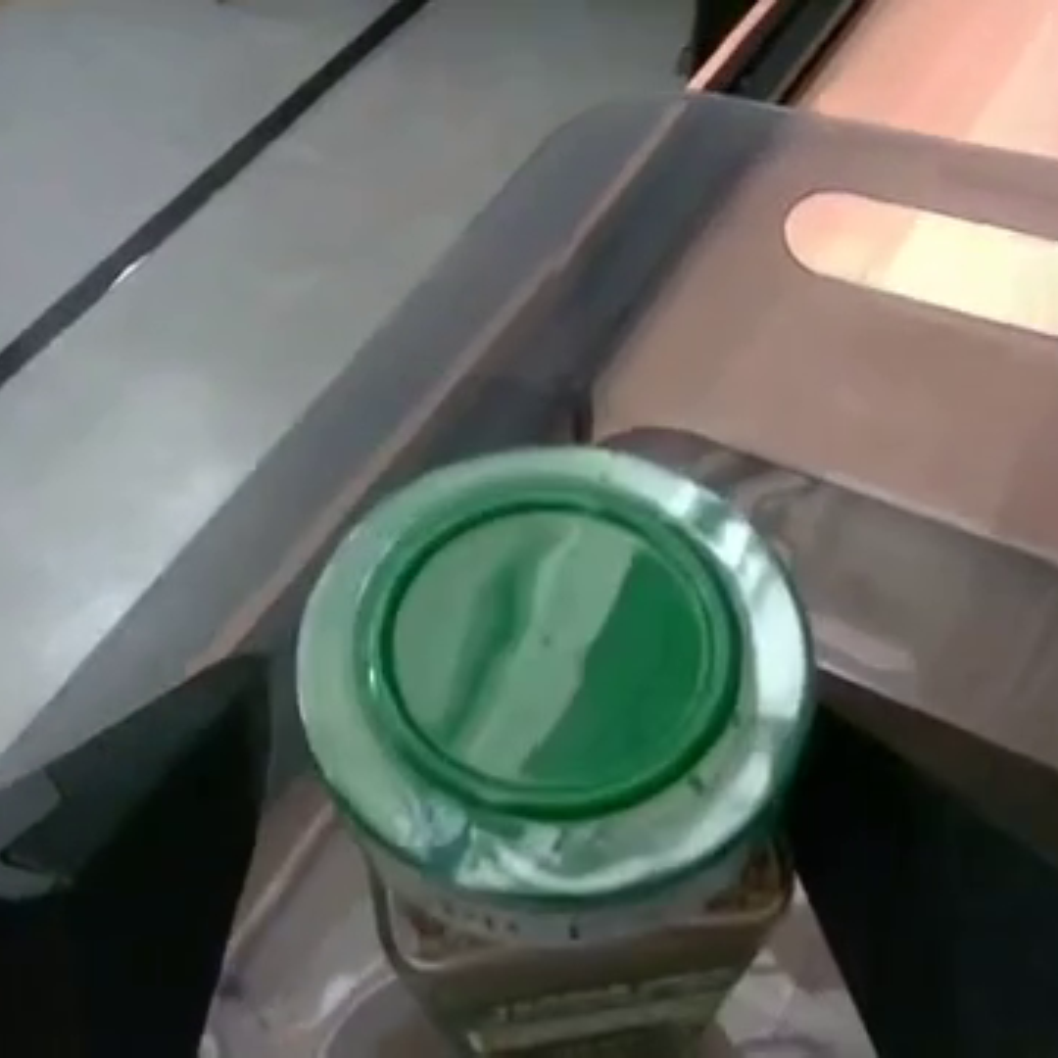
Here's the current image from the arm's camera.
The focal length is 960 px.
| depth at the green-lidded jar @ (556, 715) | 3.3 in |
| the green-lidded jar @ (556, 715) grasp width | 1.8 in |
